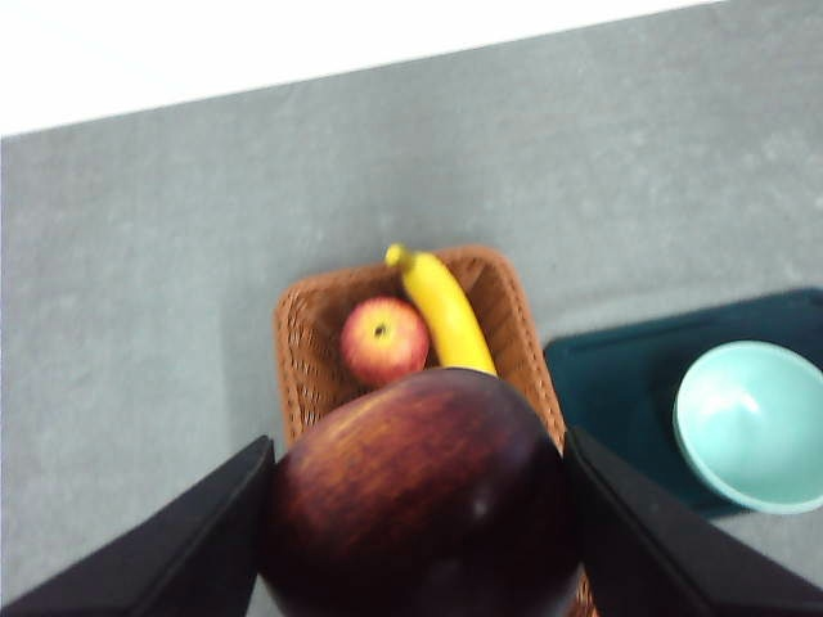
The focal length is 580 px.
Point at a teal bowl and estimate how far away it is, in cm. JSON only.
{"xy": [750, 397], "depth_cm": 47.1}
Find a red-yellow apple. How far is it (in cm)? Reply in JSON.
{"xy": [383, 339], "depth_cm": 42.6}
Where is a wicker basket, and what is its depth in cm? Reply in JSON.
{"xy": [313, 309], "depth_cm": 47.4}
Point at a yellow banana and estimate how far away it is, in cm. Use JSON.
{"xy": [439, 296], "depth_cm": 44.2}
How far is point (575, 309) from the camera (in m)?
0.52
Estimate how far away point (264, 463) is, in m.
0.11
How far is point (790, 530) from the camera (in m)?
0.45
